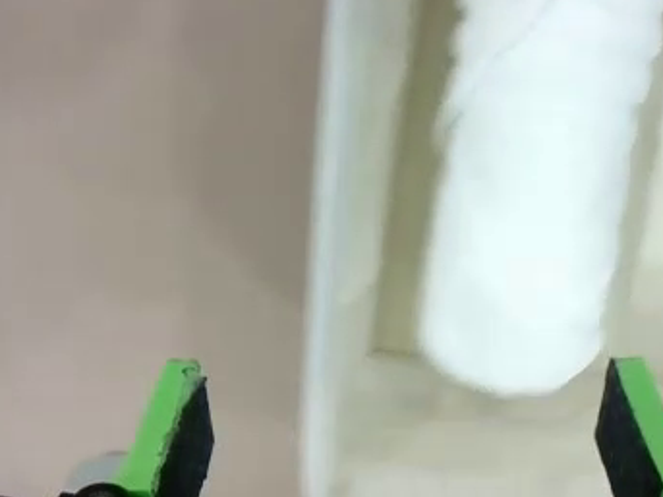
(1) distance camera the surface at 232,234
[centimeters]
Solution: 36.0cm
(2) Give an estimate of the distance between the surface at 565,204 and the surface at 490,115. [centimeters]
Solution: 4.4cm
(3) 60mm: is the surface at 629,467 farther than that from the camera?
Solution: Yes
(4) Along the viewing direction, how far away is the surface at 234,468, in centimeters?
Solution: 41.4cm
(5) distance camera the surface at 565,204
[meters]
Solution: 0.253m
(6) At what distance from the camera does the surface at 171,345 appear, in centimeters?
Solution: 39.0cm
